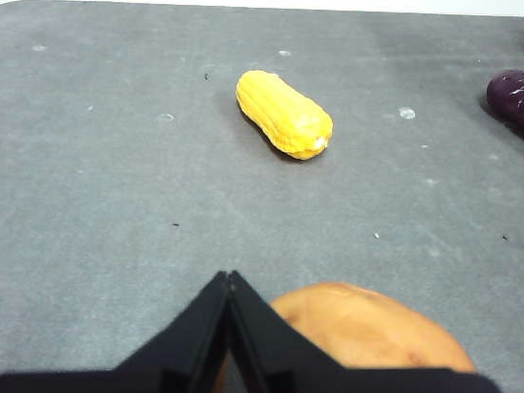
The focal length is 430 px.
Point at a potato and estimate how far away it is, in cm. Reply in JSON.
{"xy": [363, 326], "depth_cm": 13.8}
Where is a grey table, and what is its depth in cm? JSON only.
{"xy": [58, 207], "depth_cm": 30.0}
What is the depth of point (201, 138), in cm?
37.7
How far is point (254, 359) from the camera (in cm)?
8.4
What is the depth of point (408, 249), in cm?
27.7
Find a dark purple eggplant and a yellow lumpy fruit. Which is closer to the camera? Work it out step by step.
Dark purple eggplant: at (509, 97), depth ≈ 39.6 cm
Yellow lumpy fruit: at (286, 113), depth ≈ 34.1 cm
Comparison: 34.1 < 39.6
Closer: yellow lumpy fruit
